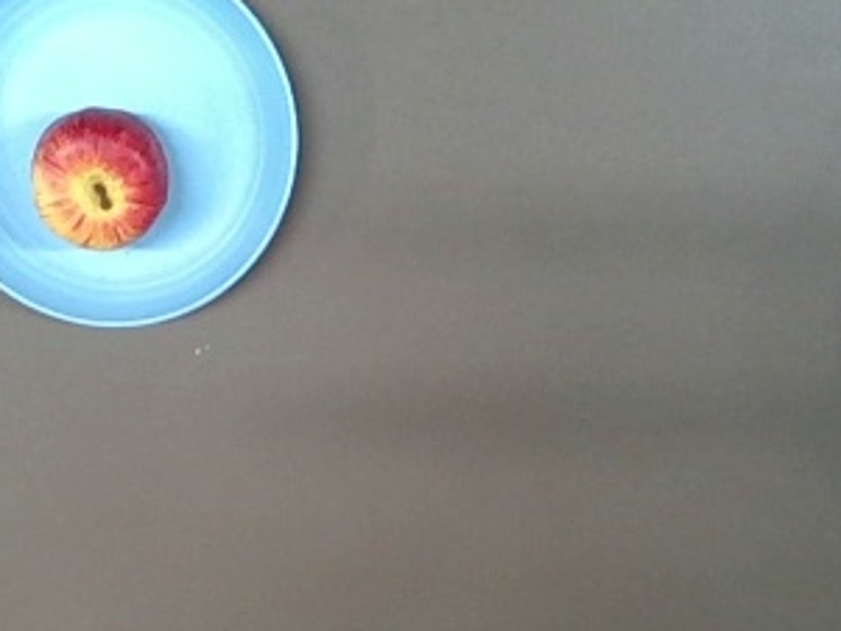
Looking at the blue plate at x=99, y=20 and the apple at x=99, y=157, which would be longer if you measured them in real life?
the blue plate
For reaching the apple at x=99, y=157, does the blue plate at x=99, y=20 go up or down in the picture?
down
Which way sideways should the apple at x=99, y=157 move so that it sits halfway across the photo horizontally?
right
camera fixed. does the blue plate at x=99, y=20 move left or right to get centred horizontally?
right
